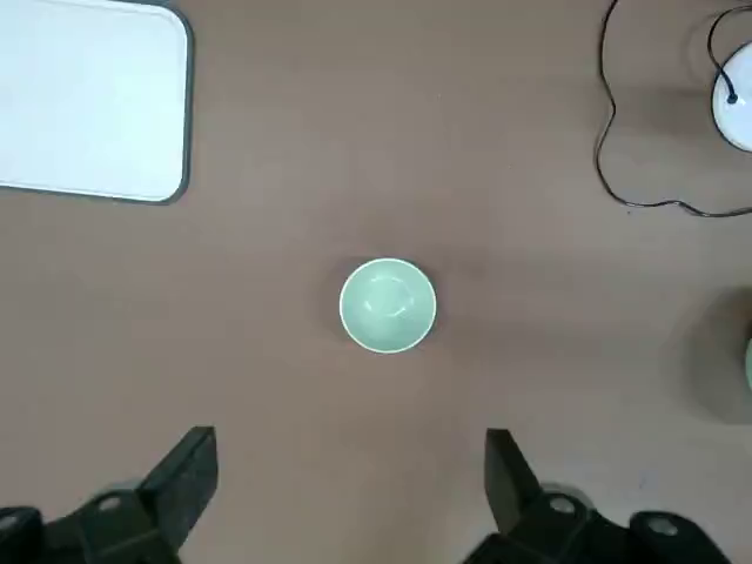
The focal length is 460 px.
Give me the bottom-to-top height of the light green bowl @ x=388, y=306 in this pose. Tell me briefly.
It stands 3.8 cm high.
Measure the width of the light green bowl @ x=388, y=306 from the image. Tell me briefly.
It measures about 12.3 cm.
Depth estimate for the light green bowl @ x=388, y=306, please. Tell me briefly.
60.6 cm.
